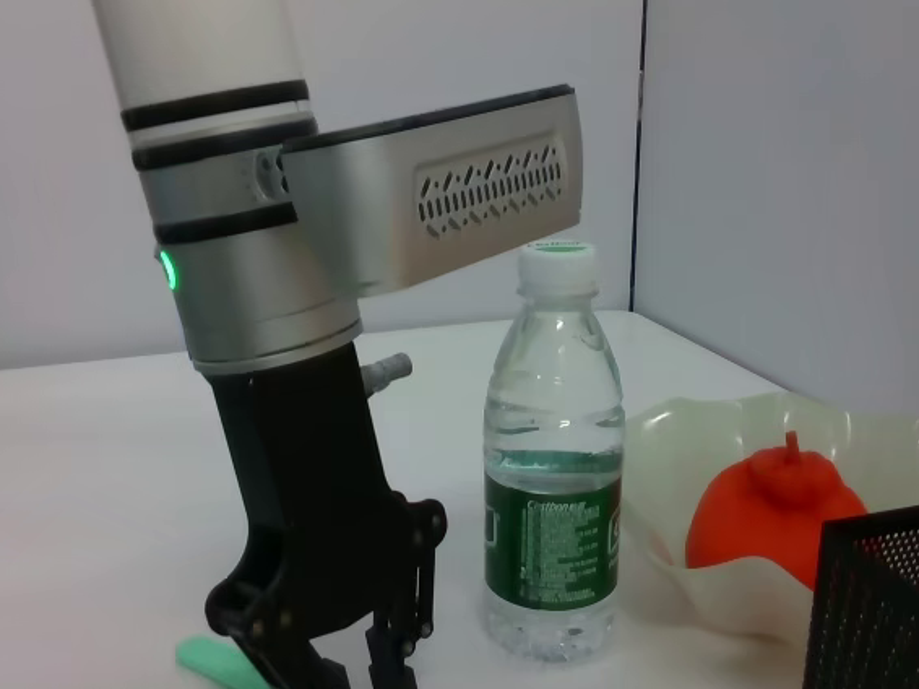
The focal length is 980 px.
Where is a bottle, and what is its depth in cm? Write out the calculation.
Pixel: (554, 416)
Opposite edges: (484, 451), (622, 451)
Size in pixels = 622 - 484 = 138 px
Real size ≈ 5.7 cm
Depth = focal length * real size / size in pixels = 980 * 5.7 / 138 = 40.5 cm
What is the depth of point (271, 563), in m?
0.321
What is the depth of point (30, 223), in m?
0.779
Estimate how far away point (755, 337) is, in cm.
79.1
